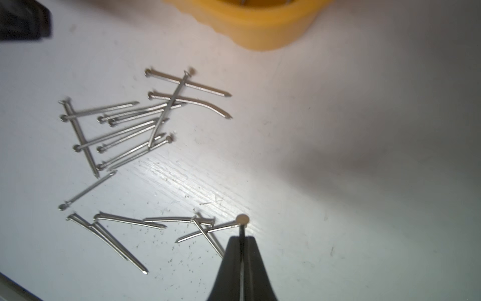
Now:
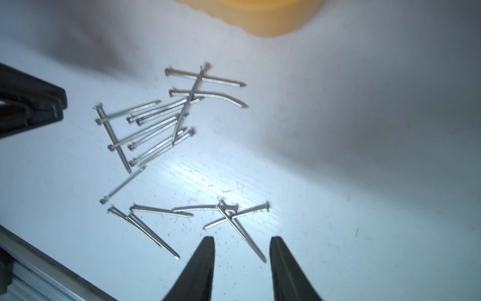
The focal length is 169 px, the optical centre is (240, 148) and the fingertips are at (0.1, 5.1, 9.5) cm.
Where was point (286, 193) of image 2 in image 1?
[266, 208]
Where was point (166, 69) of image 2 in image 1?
[147, 69]
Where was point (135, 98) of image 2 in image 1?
[110, 97]
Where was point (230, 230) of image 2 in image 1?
[205, 244]
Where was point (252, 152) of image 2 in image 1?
[233, 164]
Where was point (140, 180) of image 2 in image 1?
[109, 186]
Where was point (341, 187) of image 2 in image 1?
[319, 206]
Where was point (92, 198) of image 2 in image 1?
[51, 203]
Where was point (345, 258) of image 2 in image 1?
[319, 277]
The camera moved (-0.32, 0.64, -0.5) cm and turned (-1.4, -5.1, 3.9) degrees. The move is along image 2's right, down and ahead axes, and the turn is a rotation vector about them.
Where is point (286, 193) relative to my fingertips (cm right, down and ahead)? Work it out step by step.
Match in image 1: (266, 208)
Lens distortion: small
Corrected for the turn = (266, 208) rotated by (1.4, 5.1, -3.9) degrees = (285, 202)
Parallax in y = 202 − 193 = 9 px, too small to triangulate
Estimated depth ≈ 15.6 cm
Right of the camera ≈ 4.3 cm
Down from the camera ≈ 3.8 cm
Offset = (right, down, depth) − fingertips = (4.3, 3.8, 15.6) − (0.1, 5.1, 9.5) = (4.2, -1.3, 6.1) cm
Between the fingers? no
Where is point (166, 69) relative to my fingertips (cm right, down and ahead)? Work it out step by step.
Match in image 1: (147, 69)
Lens distortion: small
Corrected for the turn = (147, 69) rotated by (1.4, 5.1, -3.9) degrees = (160, 73)
Parallax in x = 160 − 166 = -6 px, too small to triangulate
Estimated depth ≈ 15.5 cm
Right of the camera ≈ -6.8 cm
Down from the camera ≈ -6.8 cm
Offset = (right, down, depth) − fingertips = (-6.8, -6.8, 15.5) − (0.1, 5.1, 9.5) = (-6.9, -11.9, 6.0) cm
Between the fingers? no
